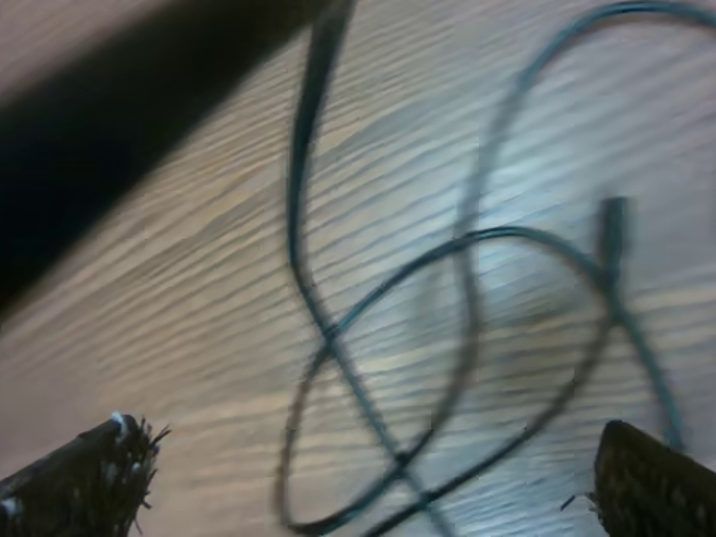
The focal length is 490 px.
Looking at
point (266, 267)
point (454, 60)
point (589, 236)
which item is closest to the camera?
point (589, 236)

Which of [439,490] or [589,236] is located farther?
[439,490]

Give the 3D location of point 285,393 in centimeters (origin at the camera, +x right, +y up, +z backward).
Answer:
(-3.9, -6.8, -26.8)

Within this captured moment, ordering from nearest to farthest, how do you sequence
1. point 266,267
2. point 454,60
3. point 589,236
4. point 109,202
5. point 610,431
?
point 610,431 → point 589,236 → point 454,60 → point 266,267 → point 109,202

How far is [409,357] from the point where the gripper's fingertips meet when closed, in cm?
15.3

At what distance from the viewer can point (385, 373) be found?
250 mm

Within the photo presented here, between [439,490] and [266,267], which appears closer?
[439,490]

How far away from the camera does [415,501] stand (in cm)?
24.4

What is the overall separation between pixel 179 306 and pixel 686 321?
26.4 centimetres

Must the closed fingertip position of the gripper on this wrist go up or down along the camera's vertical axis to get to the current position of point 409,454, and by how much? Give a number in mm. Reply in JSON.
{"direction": "down", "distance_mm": 60}

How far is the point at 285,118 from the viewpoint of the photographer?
0.883 ft

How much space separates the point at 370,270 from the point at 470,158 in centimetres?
7.6

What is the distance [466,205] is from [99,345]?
24.1 cm

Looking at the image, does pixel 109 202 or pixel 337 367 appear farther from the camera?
pixel 109 202

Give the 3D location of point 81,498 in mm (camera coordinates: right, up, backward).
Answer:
(-41, -35, -74)

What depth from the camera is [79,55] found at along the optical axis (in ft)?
1.04

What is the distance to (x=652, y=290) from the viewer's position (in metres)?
0.21

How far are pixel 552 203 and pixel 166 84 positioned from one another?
0.23m

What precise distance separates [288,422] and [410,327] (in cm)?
8.8

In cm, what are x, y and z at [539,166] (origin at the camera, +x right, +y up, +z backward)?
(8.7, 4.9, -22.6)

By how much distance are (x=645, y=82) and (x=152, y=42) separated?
0.903 feet

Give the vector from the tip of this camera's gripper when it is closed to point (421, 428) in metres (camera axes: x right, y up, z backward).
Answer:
(0.028, -0.047, -0.148)

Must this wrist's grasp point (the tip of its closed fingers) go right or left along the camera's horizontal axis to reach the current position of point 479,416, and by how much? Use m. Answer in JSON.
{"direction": "right", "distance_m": 0.056}

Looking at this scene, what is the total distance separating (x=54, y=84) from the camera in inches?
12.77

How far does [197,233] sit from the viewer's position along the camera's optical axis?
287 millimetres

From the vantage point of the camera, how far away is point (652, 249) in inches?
8.28

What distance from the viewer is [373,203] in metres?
0.25
